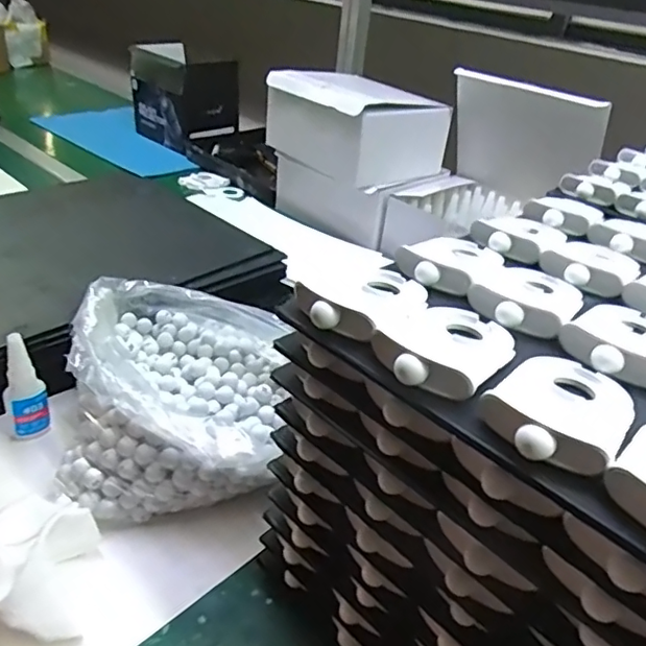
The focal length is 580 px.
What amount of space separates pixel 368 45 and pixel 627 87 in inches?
31.22

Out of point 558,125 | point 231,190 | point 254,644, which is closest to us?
point 254,644

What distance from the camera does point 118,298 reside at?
1.939 feet

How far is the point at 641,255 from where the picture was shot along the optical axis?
444 mm

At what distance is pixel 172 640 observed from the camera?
1.339 ft

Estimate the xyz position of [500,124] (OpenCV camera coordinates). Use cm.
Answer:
(26.3, -29.4, 85.7)

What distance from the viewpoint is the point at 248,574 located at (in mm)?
460

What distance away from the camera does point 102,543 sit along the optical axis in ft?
1.508

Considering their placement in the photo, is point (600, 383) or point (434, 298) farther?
point (434, 298)

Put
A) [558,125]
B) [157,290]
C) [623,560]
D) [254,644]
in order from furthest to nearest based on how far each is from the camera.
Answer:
[558,125], [157,290], [254,644], [623,560]

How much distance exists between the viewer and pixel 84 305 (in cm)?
53.4

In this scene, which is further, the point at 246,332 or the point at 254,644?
the point at 246,332

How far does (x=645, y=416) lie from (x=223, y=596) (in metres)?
0.324

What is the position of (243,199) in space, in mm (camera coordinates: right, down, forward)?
(-149, -232, 1101)

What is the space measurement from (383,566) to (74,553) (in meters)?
0.243

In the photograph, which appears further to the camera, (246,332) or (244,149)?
(244,149)

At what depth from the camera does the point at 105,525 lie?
46.6cm

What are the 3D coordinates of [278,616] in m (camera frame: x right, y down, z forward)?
(-0.033, 0.217, 0.434)

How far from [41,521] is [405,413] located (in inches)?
12.41

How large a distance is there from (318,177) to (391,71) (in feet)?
1.016

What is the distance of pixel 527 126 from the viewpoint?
2.646 ft

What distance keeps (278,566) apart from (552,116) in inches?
25.51

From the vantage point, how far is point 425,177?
952mm
